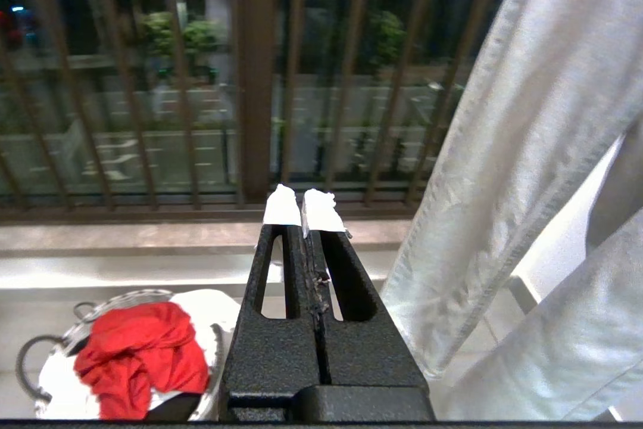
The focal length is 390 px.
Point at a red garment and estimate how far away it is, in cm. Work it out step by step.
Position in the image: (141, 353)
Edges: (84, 382), (194, 335)
Span in the image = √((194 − 84)² + (382 − 335)²) = 120 px
Real span ≈ 21.6 cm
Distance from the camera = focal length × real span ÷ span in the image = 390 × 21.6 ÷ 120 = 70.2 cm
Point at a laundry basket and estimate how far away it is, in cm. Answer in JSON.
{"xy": [69, 343], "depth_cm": 84.0}
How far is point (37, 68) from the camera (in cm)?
85.6
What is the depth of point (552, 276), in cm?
111.9
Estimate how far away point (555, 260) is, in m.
1.099
